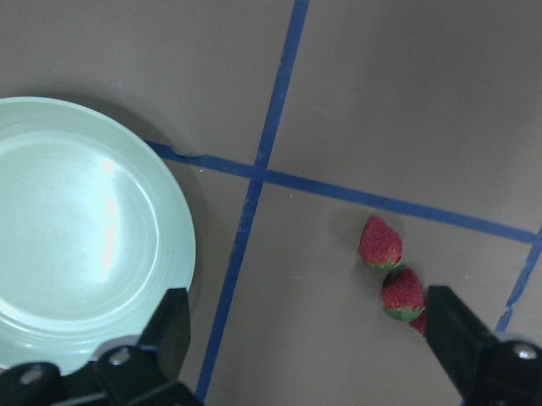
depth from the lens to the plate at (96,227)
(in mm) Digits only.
282
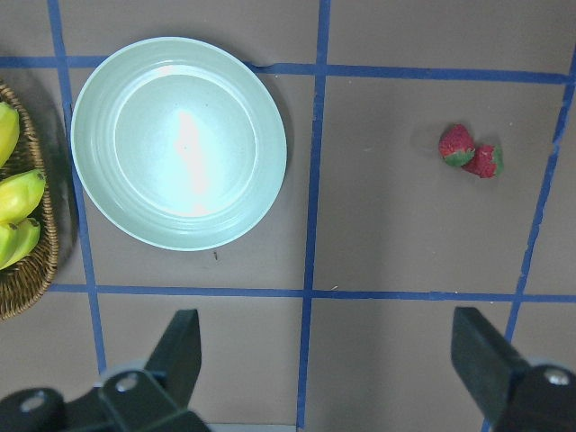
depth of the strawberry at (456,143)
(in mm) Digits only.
388
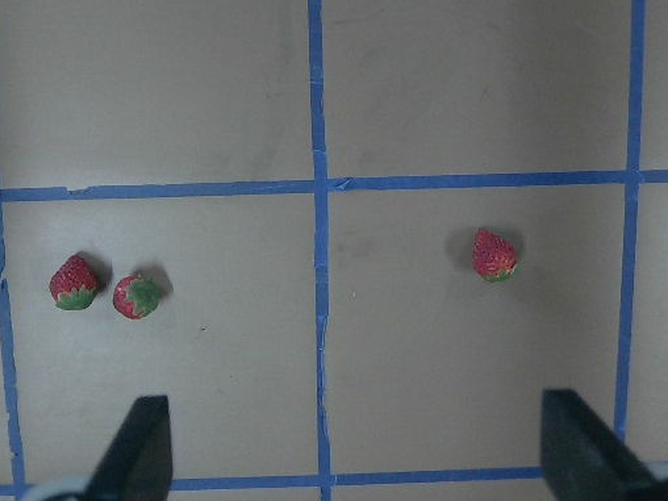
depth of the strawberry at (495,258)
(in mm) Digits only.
439
